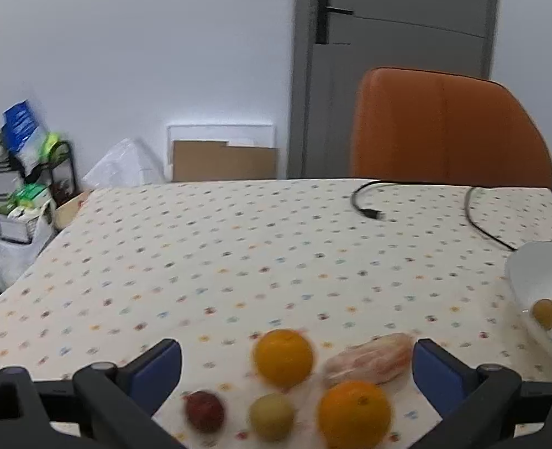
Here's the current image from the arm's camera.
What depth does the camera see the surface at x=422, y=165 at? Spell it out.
Twenty-eight inches
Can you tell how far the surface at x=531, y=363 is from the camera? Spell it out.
Ten inches
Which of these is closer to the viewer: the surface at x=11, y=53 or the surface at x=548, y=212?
The surface at x=548, y=212
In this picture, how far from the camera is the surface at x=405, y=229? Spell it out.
Eighteen inches
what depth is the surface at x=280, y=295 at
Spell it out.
Thirteen inches
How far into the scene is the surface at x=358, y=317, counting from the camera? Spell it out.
Twelve inches
